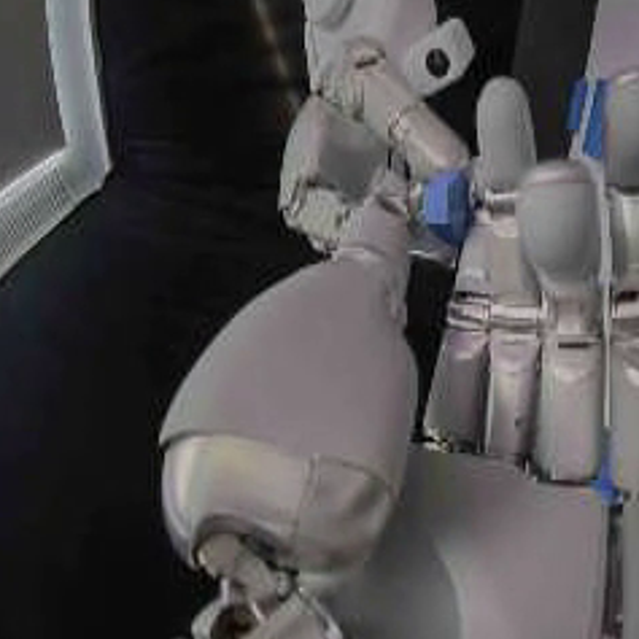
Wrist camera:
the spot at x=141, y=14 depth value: 132.1 cm
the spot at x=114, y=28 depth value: 141.0 cm
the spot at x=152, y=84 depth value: 148.0 cm
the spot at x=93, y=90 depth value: 155.3 cm
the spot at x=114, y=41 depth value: 144.9 cm
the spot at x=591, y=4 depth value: 24.9 cm
